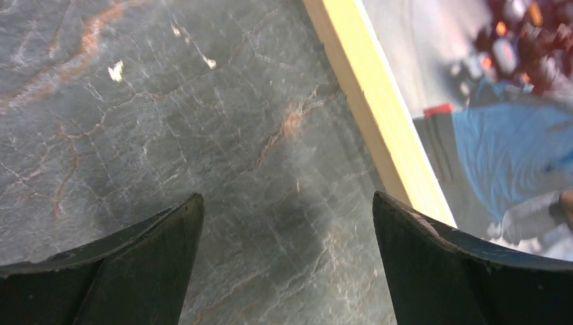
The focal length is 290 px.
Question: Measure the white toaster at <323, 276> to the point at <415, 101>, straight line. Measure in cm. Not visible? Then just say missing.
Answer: missing

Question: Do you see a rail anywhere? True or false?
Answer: true

